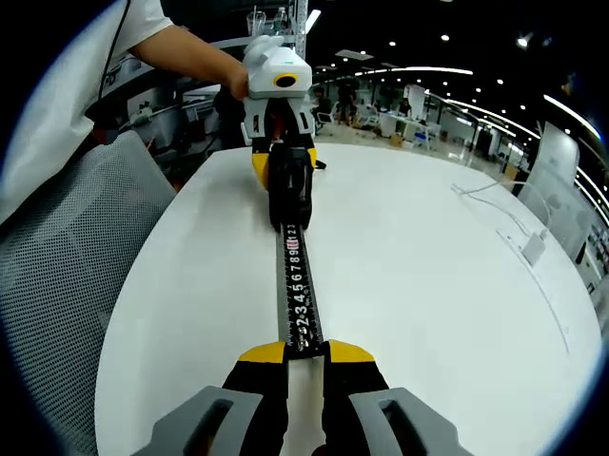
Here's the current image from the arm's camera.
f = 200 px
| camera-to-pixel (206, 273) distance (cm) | 17 |
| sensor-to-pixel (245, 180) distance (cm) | 34 |
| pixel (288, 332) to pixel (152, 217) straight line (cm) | 30 |
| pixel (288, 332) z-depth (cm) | 12 |
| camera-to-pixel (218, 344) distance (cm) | 12 |
